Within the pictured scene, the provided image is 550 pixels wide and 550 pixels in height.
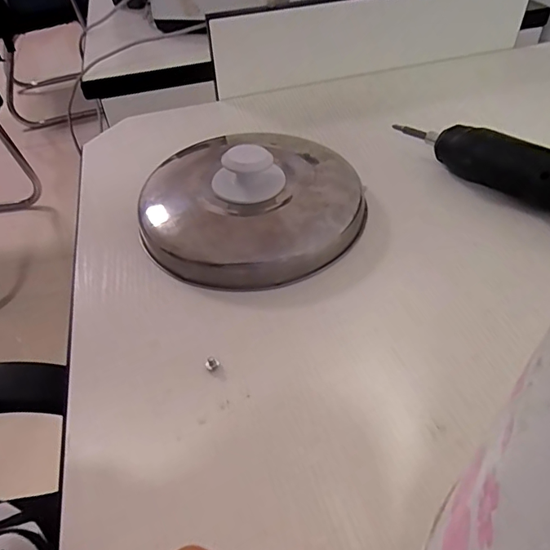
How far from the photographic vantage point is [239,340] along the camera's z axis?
29.8 centimetres

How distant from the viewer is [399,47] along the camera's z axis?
55.9cm

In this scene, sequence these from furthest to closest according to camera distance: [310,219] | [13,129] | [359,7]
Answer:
1. [13,129]
2. [359,7]
3. [310,219]

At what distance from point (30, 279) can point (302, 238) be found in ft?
4.727

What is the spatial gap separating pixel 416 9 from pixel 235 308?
0.435 metres

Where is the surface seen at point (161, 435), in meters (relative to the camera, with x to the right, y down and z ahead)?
(-0.062, 0.087, 0.256)

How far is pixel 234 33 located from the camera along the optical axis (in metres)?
0.502

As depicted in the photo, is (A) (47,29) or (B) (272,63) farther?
(A) (47,29)

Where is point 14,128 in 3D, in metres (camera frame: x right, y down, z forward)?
(-1.177, -0.661, 2.066)

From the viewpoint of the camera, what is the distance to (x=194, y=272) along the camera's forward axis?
0.332 m

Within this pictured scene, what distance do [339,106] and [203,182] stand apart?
23.0 cm

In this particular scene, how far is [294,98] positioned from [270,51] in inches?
2.32

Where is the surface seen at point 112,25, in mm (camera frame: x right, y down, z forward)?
(-271, -415, 759)

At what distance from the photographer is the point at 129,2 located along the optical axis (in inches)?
29.26

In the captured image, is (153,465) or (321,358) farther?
(321,358)

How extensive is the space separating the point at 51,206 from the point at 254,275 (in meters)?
1.697

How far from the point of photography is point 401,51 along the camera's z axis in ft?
1.843

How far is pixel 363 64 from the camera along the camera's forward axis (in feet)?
1.852

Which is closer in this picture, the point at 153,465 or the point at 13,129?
the point at 153,465

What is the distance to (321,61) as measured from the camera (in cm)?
55.5

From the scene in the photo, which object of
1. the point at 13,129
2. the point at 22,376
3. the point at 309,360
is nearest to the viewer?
the point at 309,360

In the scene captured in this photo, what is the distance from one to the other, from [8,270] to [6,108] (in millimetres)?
948

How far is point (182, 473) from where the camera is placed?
24.5 centimetres
